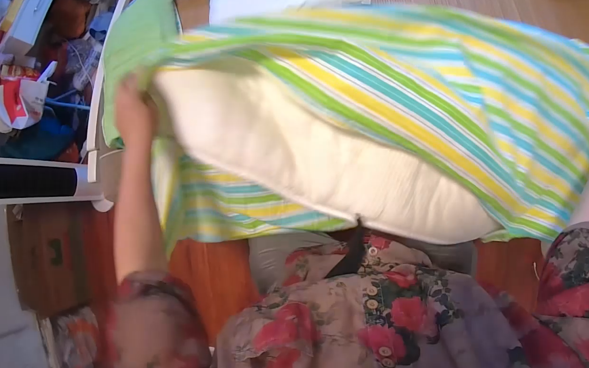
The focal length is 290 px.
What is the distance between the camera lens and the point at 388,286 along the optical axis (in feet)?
1.019

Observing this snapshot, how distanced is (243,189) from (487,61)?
0.467 meters

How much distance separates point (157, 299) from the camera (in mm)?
278

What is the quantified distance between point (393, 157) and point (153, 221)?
13.64 inches

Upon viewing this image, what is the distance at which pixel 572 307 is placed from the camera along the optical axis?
0.540ft

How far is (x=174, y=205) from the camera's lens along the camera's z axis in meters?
0.571

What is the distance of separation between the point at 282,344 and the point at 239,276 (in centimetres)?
96.7

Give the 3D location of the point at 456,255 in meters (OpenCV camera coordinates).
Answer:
(0.291, 0.128, 0.462)

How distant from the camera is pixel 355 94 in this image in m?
0.337

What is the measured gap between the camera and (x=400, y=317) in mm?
271

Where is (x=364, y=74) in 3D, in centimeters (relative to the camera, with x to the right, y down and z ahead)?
(7.8, -13.2, 32.7)

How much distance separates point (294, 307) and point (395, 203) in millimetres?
203

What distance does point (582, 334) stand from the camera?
13.7cm

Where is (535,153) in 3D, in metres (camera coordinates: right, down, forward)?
(0.380, -0.063, 0.353)

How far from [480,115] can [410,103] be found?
0.107m

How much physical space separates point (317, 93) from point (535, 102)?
338 mm

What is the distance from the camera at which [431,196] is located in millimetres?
401

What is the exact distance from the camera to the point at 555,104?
317mm
